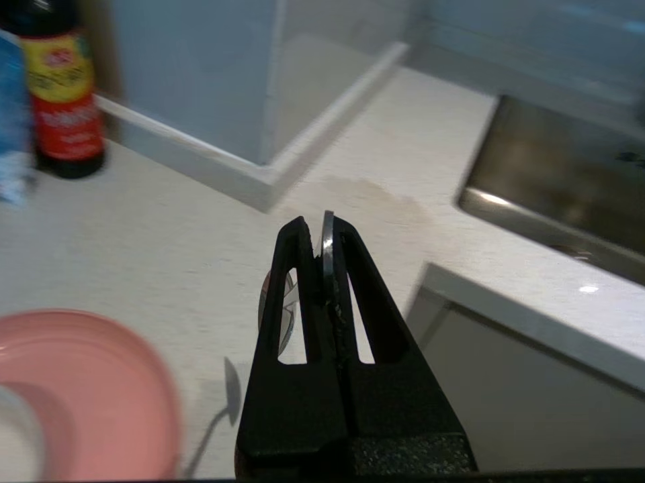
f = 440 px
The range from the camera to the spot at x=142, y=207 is 45.4 cm.
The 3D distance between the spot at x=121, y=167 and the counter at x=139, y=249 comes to 13.7 cm.
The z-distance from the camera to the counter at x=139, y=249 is 41.4 cm.
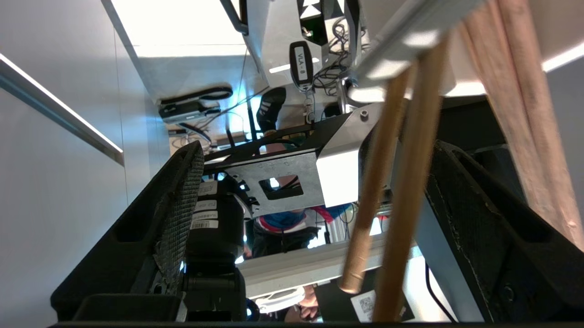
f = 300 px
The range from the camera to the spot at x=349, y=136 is 34.3 cm.
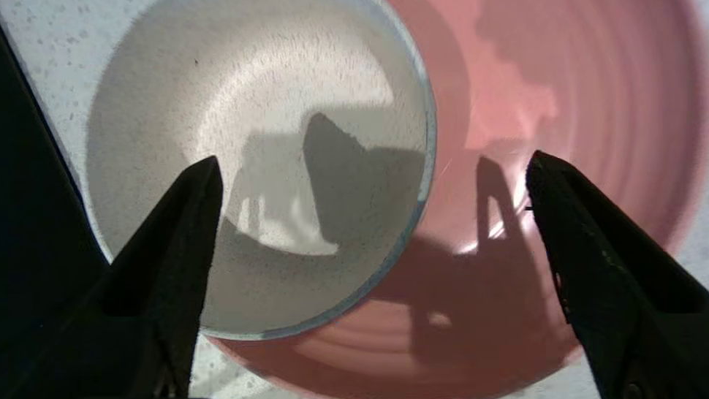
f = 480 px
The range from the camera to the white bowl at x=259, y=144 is 18.6 cm.
